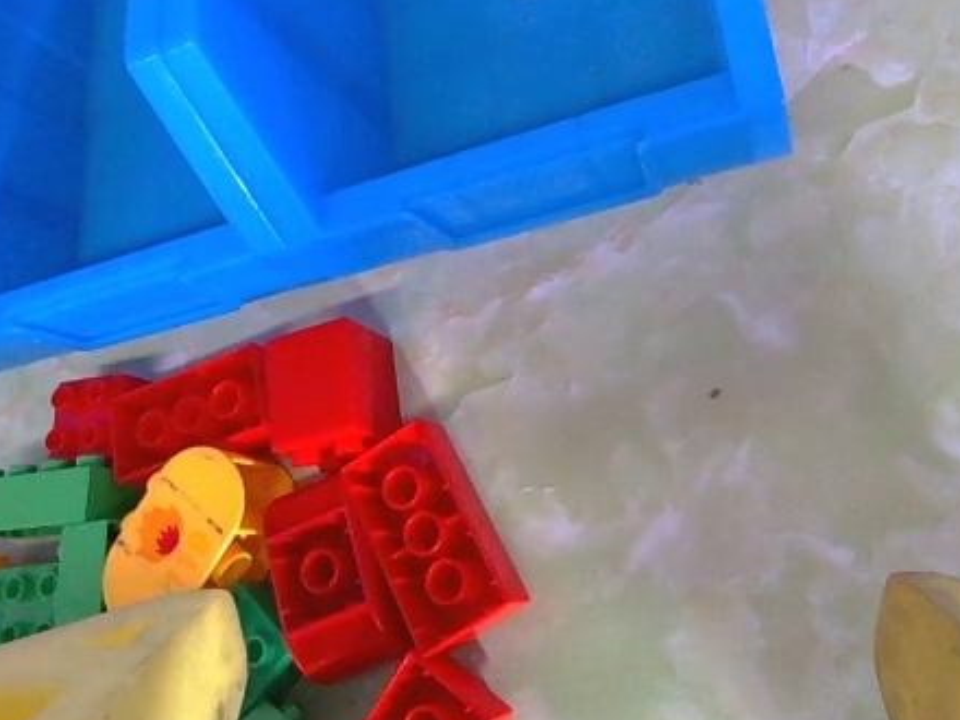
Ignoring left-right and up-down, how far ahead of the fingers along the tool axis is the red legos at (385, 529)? 5.5 inches
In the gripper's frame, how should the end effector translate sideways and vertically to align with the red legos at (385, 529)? left 2.0 inches; down 4.2 inches
